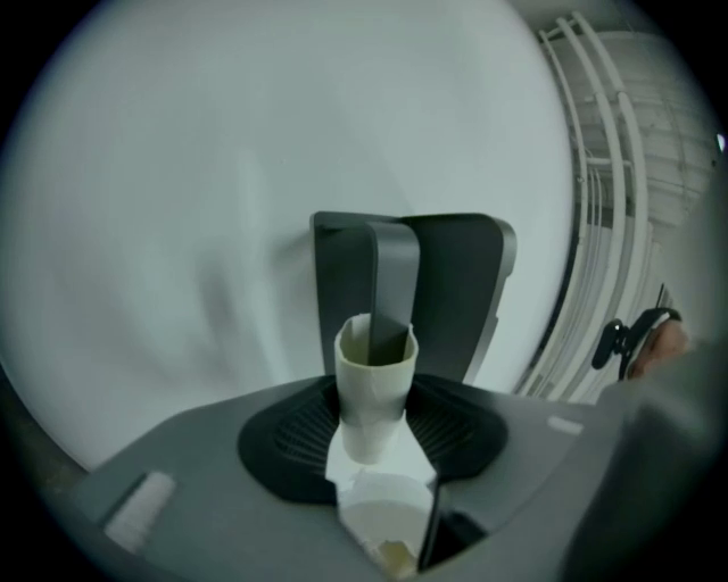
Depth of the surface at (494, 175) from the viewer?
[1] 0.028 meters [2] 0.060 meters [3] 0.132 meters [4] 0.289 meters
[3]
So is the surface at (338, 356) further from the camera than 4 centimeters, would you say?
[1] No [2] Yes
[2]
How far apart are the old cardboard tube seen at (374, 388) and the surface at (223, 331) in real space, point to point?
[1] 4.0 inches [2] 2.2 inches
[1]
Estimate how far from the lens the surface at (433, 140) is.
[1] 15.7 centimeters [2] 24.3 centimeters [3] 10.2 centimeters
[3]
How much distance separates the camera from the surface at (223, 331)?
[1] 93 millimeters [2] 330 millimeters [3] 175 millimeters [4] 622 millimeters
[1]
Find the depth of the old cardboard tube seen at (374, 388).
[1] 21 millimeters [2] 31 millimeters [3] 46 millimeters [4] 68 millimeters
[4]
